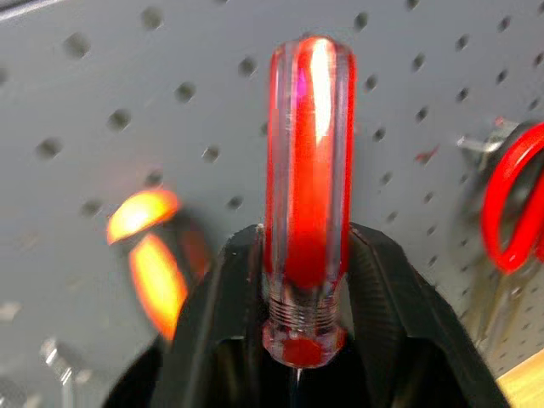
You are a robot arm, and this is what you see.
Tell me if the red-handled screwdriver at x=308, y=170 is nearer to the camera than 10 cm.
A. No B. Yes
B
